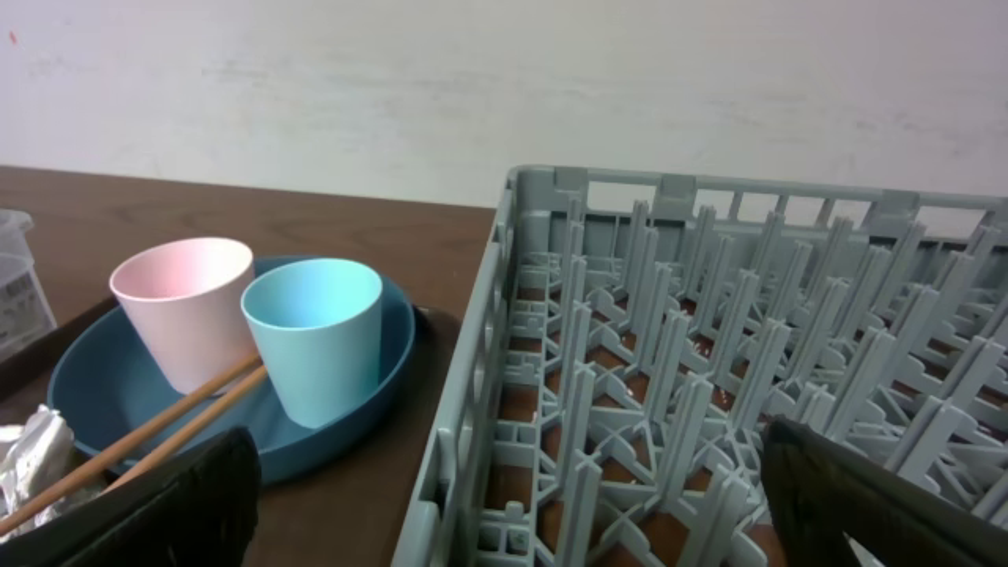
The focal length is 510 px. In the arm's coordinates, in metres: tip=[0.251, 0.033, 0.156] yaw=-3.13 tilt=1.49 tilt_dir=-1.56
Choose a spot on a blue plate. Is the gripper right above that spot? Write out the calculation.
Blue plate: at (111, 391)
Spot straight below the gripper: below the image
Offset right in the image ≈ -0.234 m
Offset up in the image ≈ 0.169 m
Image right, in the arm's axes = (cos(yaw), sin(yaw)) = (cos(-3.13), sin(-3.13)) = (-1.000, -0.012)
Image up, in the arm's axes = (-sin(yaw), cos(yaw)) = (0.012, -1.000)
Move = offset right × image right + offset up × image up = -0.234 × (-1.000, -0.012) + 0.169 × (0.012, -1.000) = (0.236, -0.166) m
Goal = tip + move = (0.251, 0.033) + (0.236, -0.166) = (0.487, -0.133) m
Length of the move = √(0.236² + (-0.166)²) = 0.289 m
Lined up (within 0.02 m)? 0.289 ≥ 0.02, so no
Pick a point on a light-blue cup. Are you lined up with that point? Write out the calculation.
Light-blue cup: at (312, 300)
Spot straight below the gripper: below the image
Offset right in the image ≈ -0.116 m
Offset up in the image ≈ 0.203 m
Image right, in the arm's axes = (cos(yaw), sin(yaw)) = (cos(-3.13), sin(-3.13)) = (-1.000, -0.012)
Image up, in the arm's axes = (-sin(yaw), cos(yaw)) = (0.012, -1.000)
Move = offset right × image right + offset up × image up = -0.116 × (-1.000, -0.012) + 0.203 × (0.012, -1.000) = (0.118, -0.202) m
Goal = tip + move = (0.251, 0.033) + (0.118, -0.202) = (0.369, -0.169) m
Length of the move = √(0.118² + (-0.202)²) = 0.234 m
Lined up (within 0.02 m)? 0.234 ≥ 0.02, so no
